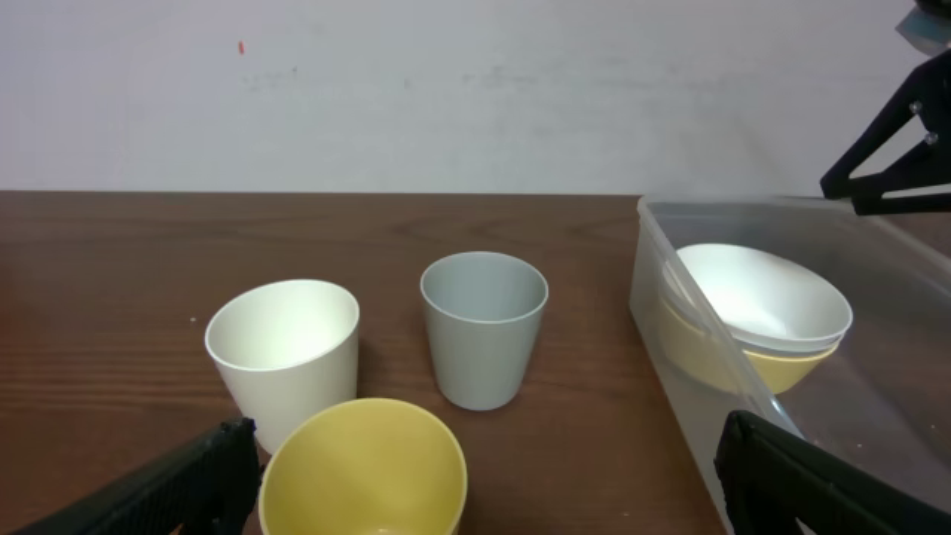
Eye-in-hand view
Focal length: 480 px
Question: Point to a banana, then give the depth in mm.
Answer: I'd need a view that shows the banana, and this one doesn't.

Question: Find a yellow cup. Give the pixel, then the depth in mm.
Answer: column 364, row 468, 225 mm

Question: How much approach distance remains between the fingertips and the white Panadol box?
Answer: I don't see a white Panadol box.

